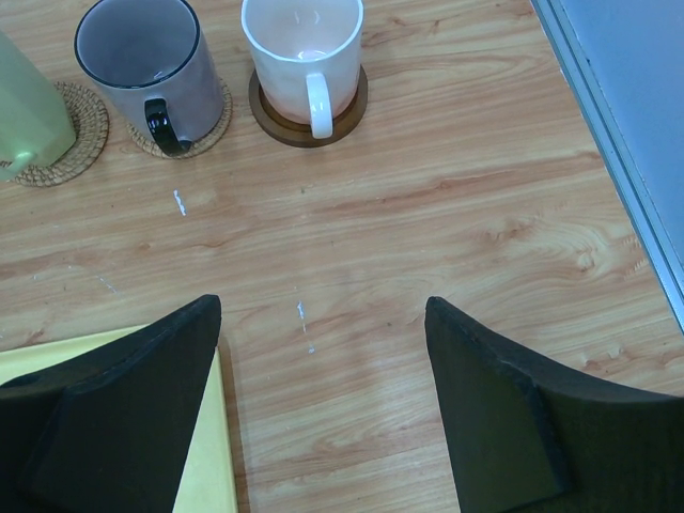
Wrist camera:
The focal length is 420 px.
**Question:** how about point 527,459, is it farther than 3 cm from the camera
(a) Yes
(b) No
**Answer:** a

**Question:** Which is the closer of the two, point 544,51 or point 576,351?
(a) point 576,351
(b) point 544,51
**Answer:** a

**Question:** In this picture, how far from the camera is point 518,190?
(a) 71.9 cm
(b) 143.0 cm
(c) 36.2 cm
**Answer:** c

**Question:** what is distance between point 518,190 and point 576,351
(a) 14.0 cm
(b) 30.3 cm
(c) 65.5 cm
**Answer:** a

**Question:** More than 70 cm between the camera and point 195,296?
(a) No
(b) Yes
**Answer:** a

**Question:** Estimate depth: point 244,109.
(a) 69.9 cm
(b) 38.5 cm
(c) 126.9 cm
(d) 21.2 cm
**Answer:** b

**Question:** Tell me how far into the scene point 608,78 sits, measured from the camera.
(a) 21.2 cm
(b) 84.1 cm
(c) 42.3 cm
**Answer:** c

